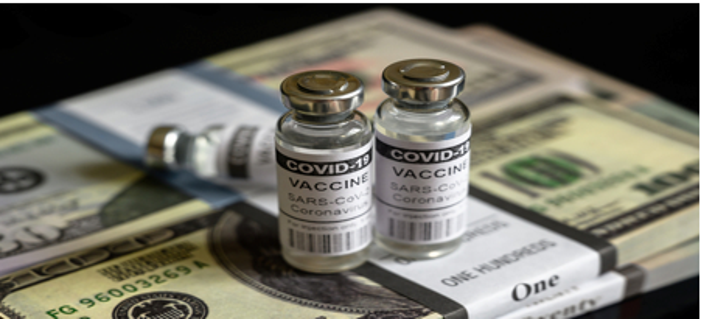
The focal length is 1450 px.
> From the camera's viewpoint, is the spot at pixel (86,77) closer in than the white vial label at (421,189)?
no
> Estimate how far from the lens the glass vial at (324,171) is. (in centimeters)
26.2 cm
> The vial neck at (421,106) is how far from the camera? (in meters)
0.262 m
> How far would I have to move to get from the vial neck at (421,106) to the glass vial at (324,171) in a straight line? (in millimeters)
21 mm
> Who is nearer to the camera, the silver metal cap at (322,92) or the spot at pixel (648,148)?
the silver metal cap at (322,92)
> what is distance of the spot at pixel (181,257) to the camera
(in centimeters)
28.6 cm
